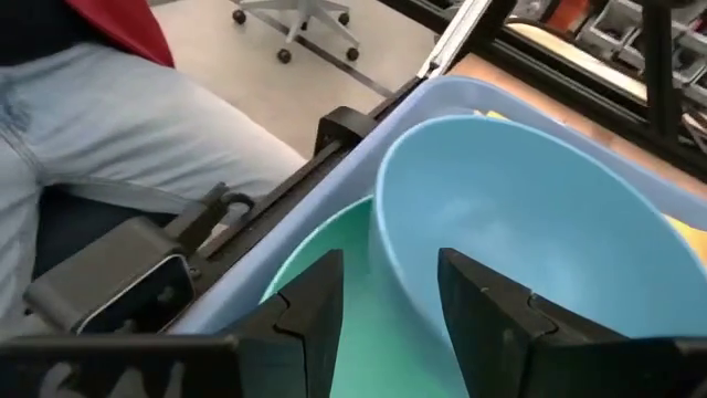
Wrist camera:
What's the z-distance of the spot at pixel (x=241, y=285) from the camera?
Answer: Approximately 0.166 m
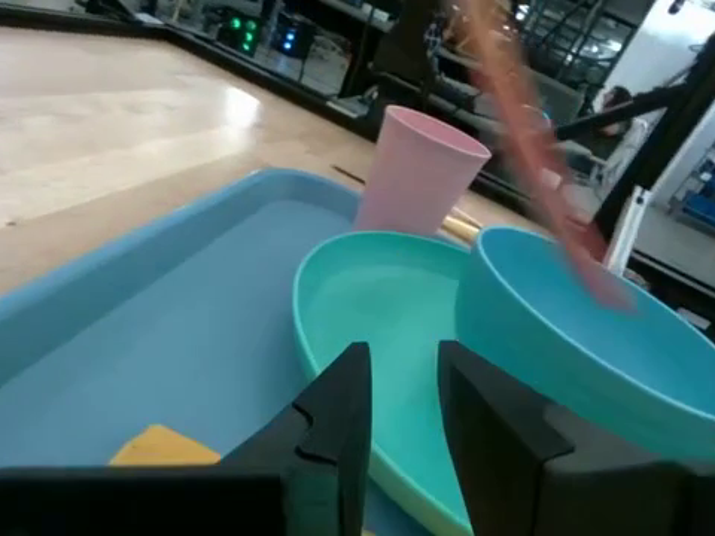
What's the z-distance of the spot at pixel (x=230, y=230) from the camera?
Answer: Approximately 0.323 m
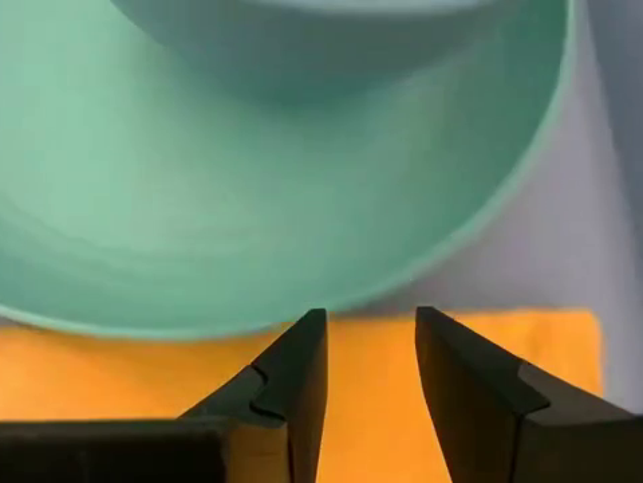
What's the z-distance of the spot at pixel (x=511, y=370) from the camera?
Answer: Approximately 0.070 m
